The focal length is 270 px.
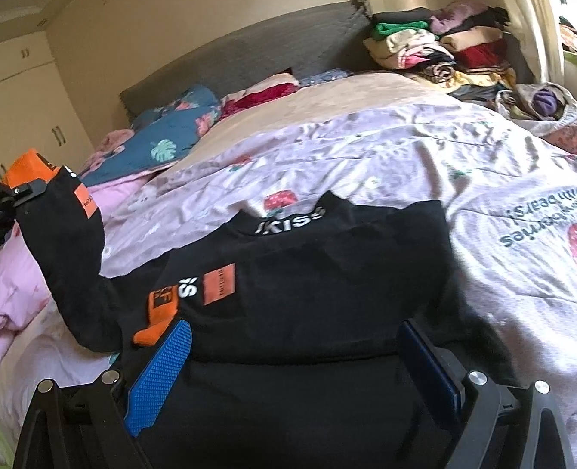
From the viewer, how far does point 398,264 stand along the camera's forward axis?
23.0 centimetres

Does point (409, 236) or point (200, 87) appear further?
point (200, 87)

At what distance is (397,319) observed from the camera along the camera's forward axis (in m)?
0.193

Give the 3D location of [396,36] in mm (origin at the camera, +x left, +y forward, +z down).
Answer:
(-607, 1114, -1152)

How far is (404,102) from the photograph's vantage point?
2.314 feet

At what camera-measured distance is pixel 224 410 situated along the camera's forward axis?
0.168 metres

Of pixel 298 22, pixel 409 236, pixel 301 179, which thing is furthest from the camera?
pixel 298 22

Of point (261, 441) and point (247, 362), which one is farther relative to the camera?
point (247, 362)

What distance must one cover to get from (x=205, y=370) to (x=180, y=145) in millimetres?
1046

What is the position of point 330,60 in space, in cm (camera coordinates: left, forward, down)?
(-28.9, 158.5, -125.2)

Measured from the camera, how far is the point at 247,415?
0.526ft

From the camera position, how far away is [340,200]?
1.096 ft

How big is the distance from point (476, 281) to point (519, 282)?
1.86 inches

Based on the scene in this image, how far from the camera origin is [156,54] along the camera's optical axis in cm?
168.9

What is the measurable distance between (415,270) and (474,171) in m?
0.228

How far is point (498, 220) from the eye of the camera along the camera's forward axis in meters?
0.234

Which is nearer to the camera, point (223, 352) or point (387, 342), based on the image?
point (387, 342)

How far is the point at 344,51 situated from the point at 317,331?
1960mm

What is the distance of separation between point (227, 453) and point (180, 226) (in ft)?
1.311

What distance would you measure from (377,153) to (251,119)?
894mm

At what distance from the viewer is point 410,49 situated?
1.101 m

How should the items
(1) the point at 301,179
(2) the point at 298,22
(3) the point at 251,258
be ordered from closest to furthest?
1. (3) the point at 251,258
2. (1) the point at 301,179
3. (2) the point at 298,22

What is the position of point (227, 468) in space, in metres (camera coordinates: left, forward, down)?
(0.045, 0.131, 0.166)
